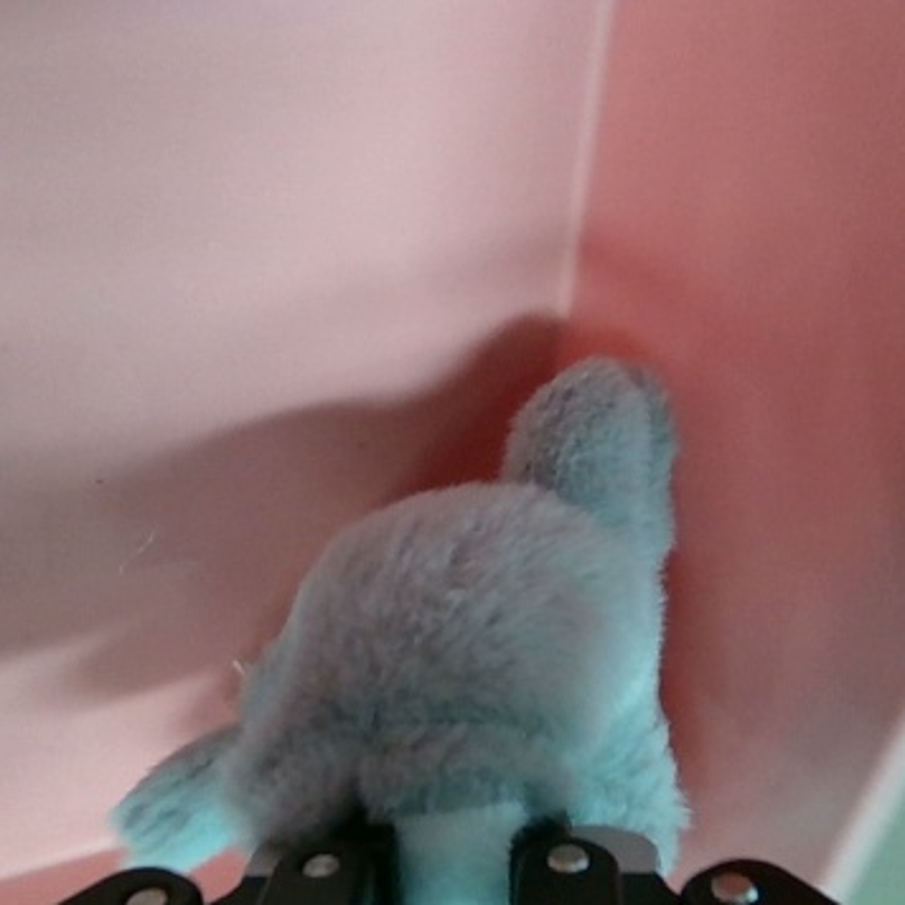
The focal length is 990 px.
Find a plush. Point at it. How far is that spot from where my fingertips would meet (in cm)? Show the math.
Where the fingertips would meet: at (467, 781), depth ≈ 16.4 cm
Plush: at (456, 685), depth ≈ 12.6 cm
Ahead = object depth − fingertip depth = 12.6 − 16.4 = -3.8 cm
Right of the fingertips ≈ 0.1 cm
Down from the fingertips ≈ -2.6 cm
Straight-line distance = √(ahead² + right² + down²) = √((-3.8)² + 0.1² + (-2.6)²) = 4.6 cm
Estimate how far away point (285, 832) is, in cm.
12.0
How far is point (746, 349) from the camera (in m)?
0.141
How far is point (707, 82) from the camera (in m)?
0.138
